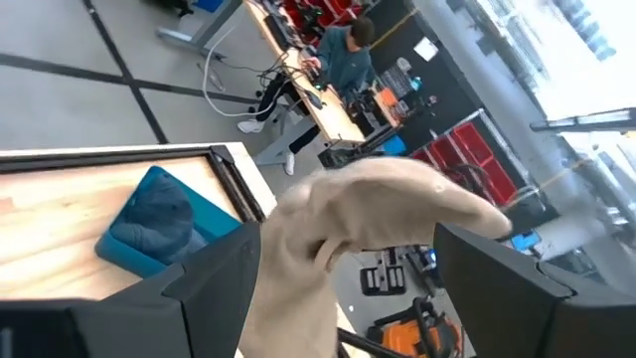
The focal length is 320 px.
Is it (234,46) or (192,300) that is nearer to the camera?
(192,300)

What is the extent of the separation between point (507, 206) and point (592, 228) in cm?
100.3

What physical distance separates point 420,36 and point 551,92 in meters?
1.960

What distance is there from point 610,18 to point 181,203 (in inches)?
163.63

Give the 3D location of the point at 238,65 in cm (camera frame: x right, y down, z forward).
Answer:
(-89.9, -128.8, 353.3)

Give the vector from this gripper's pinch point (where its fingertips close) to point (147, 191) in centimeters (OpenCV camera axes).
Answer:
(-33.1, -0.2, 48.4)

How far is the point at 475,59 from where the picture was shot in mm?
4553

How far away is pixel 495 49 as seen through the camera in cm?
441.9

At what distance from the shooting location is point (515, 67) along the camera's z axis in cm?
426.7

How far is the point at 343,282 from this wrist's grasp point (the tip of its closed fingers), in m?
2.856

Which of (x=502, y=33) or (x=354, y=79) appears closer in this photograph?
(x=354, y=79)

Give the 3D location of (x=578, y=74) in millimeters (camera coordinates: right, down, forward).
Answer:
(2900, -1214, 3575)

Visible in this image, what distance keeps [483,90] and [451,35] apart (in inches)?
37.34

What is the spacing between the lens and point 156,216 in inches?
23.16

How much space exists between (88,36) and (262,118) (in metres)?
1.443

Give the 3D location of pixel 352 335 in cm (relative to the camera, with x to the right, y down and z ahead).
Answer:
(7.5, 36.4, 76.2)

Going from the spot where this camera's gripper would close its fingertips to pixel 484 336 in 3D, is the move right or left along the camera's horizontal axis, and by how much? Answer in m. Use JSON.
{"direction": "right", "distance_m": 0.031}

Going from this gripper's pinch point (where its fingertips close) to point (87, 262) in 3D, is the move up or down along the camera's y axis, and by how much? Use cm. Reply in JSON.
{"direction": "down", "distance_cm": 10.5}

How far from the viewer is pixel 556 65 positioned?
379.1 cm

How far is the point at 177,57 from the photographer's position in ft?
8.833

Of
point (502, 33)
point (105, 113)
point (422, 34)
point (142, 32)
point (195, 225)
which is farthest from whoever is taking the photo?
point (422, 34)

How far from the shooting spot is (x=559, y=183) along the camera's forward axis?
13.786ft

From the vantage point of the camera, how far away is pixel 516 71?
428.9 centimetres

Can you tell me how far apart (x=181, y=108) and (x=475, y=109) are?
156.53 inches

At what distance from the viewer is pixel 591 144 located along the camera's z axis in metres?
4.016

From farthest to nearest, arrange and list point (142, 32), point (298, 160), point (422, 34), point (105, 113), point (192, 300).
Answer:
point (422, 34), point (298, 160), point (142, 32), point (105, 113), point (192, 300)
